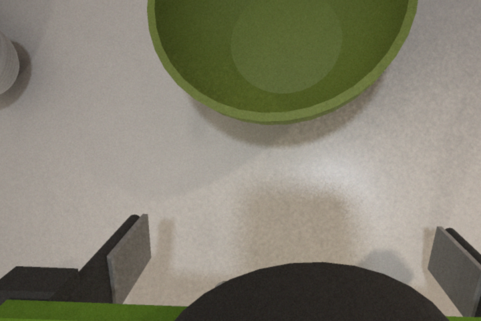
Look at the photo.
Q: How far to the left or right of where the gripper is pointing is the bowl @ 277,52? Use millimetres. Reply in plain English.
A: 5 millimeters to the left to line up with the bowl.
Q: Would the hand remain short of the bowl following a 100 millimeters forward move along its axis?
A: No
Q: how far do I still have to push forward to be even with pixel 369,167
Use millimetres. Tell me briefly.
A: Approximately 26 millimeters.
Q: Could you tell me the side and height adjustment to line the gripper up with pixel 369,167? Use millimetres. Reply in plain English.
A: 34 millimeters to the right and 20 millimeters up to line up with pixel 369,167.
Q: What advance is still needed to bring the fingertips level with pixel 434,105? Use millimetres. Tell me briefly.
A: 34 millimeters more.
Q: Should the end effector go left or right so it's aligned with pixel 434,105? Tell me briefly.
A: Right, I think.
